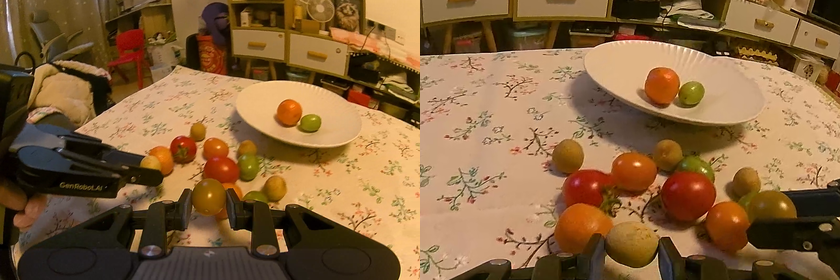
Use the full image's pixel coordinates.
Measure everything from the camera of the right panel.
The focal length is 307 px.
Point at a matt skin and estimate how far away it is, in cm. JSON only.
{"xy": [632, 245], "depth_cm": 14.4}
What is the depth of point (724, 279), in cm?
8.5
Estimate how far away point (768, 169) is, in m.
0.288
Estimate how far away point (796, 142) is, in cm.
33.7
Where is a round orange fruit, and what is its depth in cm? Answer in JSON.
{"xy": [661, 85], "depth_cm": 31.9}
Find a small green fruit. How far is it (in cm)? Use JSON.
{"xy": [691, 93], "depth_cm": 33.8}
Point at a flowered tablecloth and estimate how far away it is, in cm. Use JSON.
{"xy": [434, 146], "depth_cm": 23.9}
